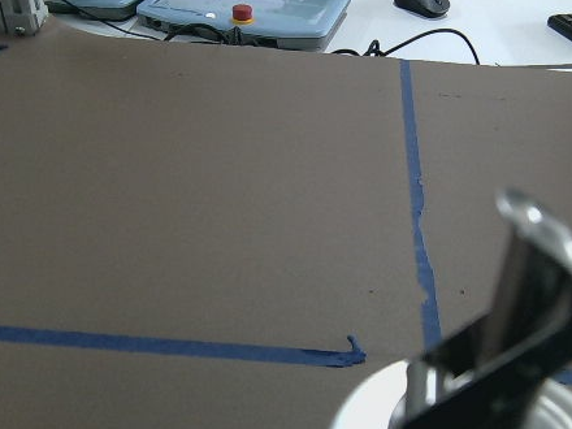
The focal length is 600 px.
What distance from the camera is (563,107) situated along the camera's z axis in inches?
21.63

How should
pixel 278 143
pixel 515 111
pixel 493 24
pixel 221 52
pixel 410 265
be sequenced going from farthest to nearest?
pixel 493 24, pixel 221 52, pixel 515 111, pixel 278 143, pixel 410 265

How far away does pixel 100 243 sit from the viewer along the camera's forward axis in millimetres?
383

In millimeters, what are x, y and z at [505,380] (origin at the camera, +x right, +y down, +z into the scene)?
(49, 37, 132)

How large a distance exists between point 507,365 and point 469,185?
0.33 meters

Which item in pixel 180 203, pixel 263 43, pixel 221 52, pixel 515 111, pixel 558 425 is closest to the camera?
pixel 558 425

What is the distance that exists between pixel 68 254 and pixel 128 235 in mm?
37

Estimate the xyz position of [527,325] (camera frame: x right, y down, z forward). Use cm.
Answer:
(5.5, 2.6, 13.5)

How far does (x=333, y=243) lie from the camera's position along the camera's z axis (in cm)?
38.7

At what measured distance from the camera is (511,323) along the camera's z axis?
13.7 centimetres

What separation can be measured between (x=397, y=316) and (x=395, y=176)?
0.475ft

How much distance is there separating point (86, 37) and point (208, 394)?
46.6cm

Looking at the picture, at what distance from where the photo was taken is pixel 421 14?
3.398ft

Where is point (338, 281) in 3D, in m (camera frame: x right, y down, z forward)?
(0.032, 0.040, 0.359)

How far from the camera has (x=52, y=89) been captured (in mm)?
545

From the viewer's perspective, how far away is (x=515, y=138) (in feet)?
1.64

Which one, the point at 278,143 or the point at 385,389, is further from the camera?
the point at 278,143

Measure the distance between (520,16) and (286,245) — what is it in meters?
0.87

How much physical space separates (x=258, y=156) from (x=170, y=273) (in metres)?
0.14

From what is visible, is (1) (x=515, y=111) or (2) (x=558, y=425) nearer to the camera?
(2) (x=558, y=425)

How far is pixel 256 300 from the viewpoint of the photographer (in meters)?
0.34

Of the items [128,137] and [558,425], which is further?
[128,137]

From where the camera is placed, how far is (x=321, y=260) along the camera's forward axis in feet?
1.23
